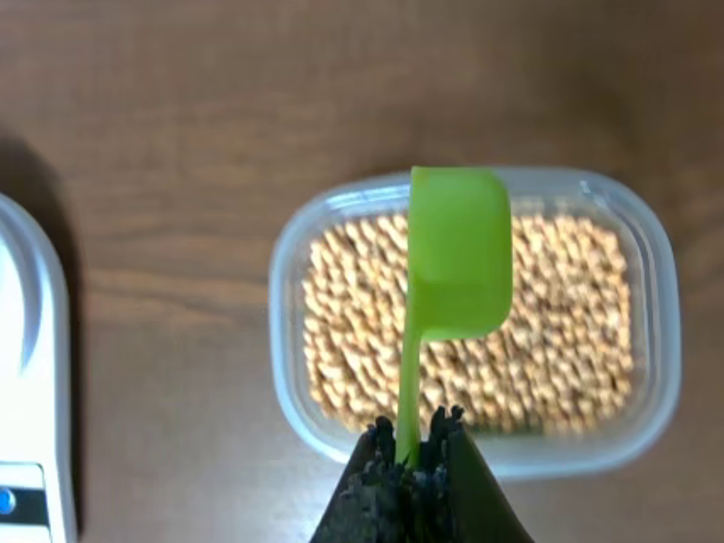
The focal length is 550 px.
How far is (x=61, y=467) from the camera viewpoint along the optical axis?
321mm

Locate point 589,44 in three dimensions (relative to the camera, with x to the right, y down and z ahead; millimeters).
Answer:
(117, -116, 273)

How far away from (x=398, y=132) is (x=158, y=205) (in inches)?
5.78

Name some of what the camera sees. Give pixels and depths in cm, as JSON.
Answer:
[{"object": "green scoop", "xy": [457, 251], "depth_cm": 11.4}]

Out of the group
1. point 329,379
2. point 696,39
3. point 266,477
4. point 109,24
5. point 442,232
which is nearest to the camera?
point 442,232

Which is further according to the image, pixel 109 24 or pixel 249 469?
pixel 109 24

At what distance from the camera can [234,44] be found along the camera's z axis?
32.1 centimetres

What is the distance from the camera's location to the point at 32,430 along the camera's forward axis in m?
0.319

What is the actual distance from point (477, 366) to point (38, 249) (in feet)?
0.836

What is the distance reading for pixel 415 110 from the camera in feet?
0.964

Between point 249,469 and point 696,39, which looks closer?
point 696,39

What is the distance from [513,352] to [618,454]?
2.25 inches

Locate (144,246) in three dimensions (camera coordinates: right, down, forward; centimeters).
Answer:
(-12.7, -1.5, 33.0)

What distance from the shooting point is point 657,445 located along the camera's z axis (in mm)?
260

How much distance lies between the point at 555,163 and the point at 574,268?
0.070 metres

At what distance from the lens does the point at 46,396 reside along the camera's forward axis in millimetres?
318

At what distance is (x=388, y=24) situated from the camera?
299 millimetres

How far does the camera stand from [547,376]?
227 mm
